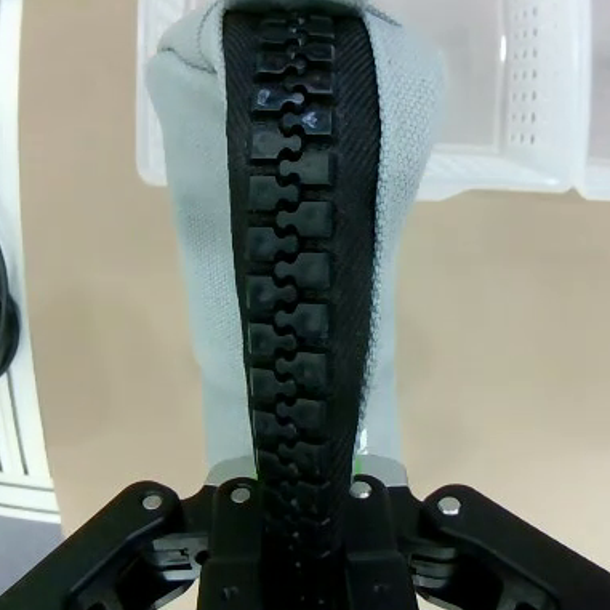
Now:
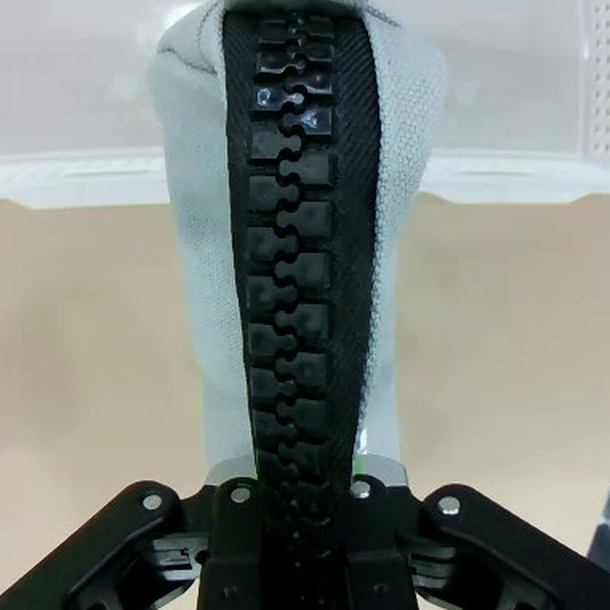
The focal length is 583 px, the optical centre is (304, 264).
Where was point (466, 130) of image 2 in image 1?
out of view
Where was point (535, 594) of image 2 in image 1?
on the gripper
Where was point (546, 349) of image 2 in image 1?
out of view
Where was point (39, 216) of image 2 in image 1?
hidden
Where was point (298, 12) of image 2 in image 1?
on the gripper
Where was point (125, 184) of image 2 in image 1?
hidden
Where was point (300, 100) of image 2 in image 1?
moved
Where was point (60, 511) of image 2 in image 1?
hidden
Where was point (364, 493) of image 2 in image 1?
on the gripper
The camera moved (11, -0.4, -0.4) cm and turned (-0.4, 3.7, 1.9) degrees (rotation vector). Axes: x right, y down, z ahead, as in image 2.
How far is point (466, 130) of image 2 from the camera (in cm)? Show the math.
Same point in image 1: out of view, so can't triangulate
Depth ≈ 35.9 cm
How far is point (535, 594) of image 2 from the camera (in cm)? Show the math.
Same point in image 1: it moves with the camera, so can't triangulate
Depth ≈ 7.9 cm
